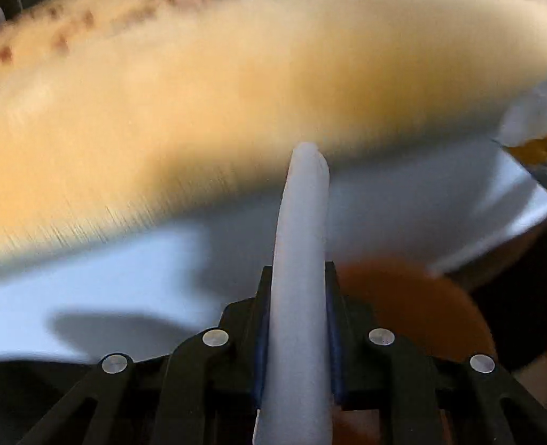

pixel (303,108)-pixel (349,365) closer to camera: Pixel (349,365).
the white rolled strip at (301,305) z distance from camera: 89 millimetres.
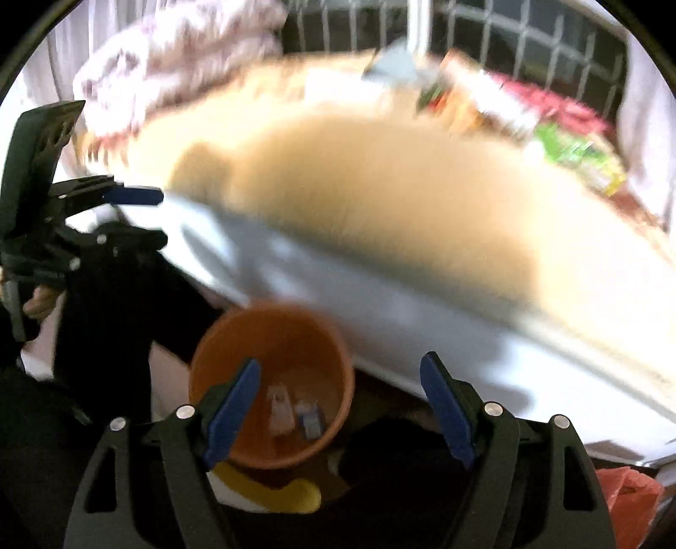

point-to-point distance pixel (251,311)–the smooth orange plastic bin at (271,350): 125 millimetres.
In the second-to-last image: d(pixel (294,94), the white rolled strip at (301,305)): 103 millimetres.
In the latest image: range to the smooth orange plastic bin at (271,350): 473 millimetres.
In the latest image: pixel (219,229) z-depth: 338 millimetres.
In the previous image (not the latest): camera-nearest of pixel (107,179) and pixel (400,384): Pixel (400,384).
